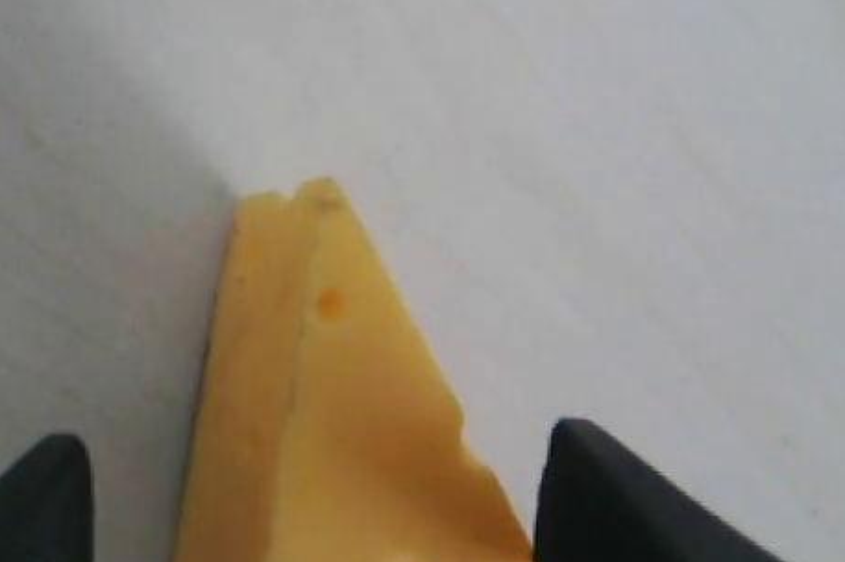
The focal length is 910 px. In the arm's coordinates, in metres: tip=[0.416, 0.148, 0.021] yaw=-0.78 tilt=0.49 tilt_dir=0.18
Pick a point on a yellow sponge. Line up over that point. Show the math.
Yellow sponge: pixel (341, 457)
Where the gripper would land: (313, 492)
Gap right in the image ≈ -0.001 m
Gap up in the image ≈ 0.006 m
Image right, in the arm's axes = (cos(yaw), sin(yaw)) = (cos(-0.78), sin(-0.78)) = (0.711, -0.703)
Image up, in the arm's axes = (-sin(yaw), cos(yaw)) = (0.703, 0.711)
Move = gap right · image right + gap up · image up = -0.001 · (0.711, -0.703) + 0.006 · (0.703, 0.711) = (0.004, 0.005) m
New position = tip + move = (0.416, 0.148) + (0.004, 0.005) = (0.420, 0.153) m
Distance to move = √(0.004² + 0.005²) = 0.006 m
Lined up already (within 0.02 m)? 0.006 < 0.02, so yes
